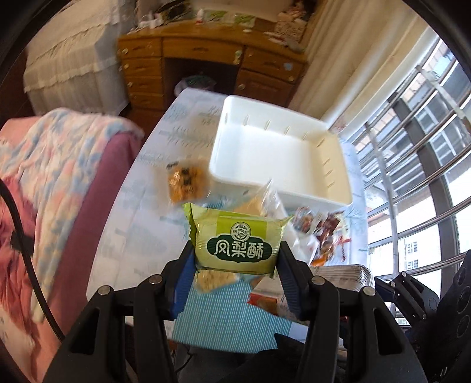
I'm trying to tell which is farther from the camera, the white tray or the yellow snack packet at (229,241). the white tray
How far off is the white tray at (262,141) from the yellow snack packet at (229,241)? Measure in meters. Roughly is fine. roughly 0.42 metres
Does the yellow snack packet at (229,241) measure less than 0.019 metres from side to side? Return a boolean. false
